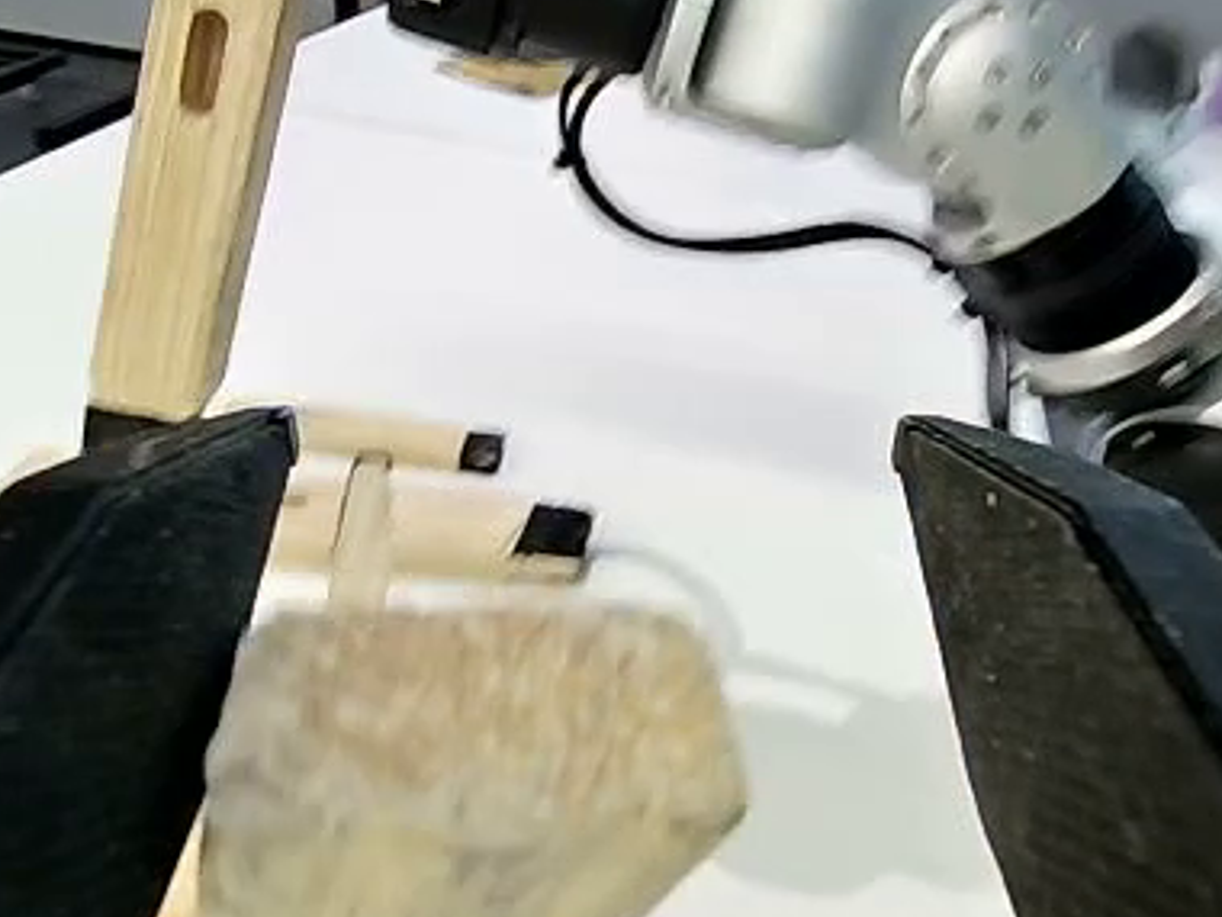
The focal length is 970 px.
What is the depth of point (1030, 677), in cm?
7.3
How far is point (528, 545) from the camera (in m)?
0.411
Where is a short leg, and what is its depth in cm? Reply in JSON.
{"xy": [458, 802], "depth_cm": 7.2}
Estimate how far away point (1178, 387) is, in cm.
28.2
